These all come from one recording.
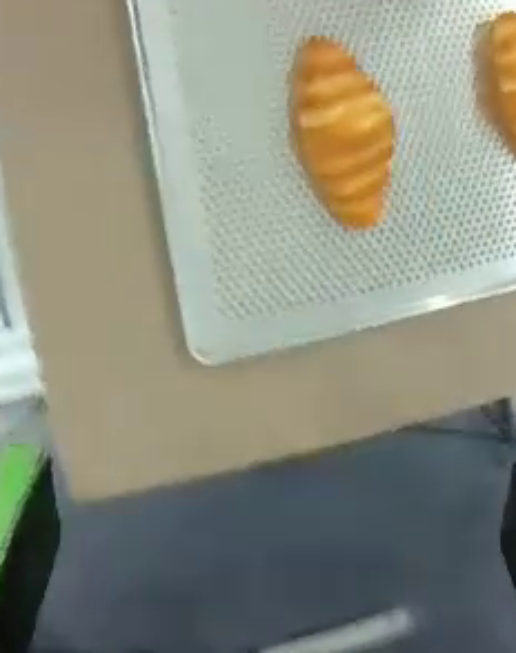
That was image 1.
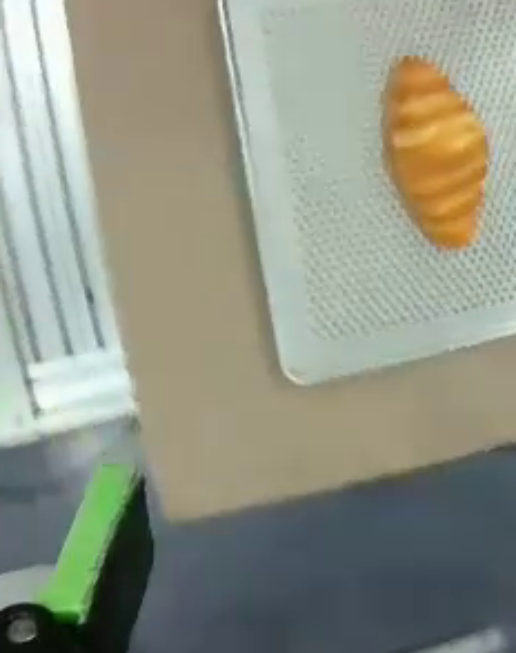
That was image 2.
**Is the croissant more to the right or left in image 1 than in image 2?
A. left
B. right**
A

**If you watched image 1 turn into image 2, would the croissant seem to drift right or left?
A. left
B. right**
B

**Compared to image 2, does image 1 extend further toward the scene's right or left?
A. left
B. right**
B

